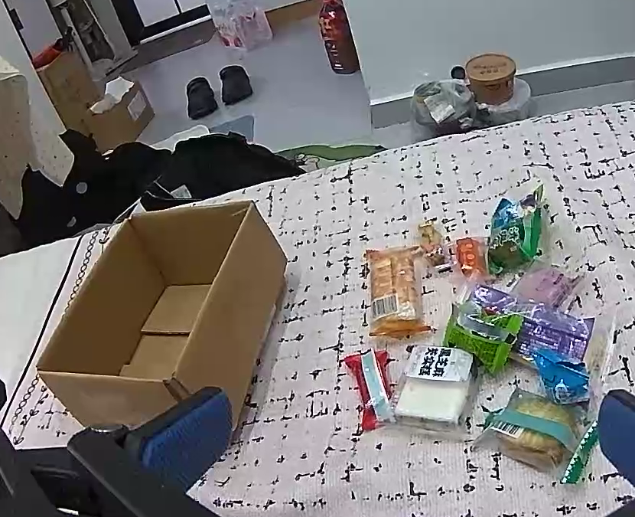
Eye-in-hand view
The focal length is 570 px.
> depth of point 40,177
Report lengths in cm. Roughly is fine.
About 148 cm
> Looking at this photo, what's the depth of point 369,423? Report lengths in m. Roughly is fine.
About 0.42 m
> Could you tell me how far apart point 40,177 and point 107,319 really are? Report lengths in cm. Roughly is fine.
About 114 cm
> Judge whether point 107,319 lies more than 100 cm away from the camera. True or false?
False
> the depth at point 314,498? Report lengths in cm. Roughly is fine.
About 37 cm
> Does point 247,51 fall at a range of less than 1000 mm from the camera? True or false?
False
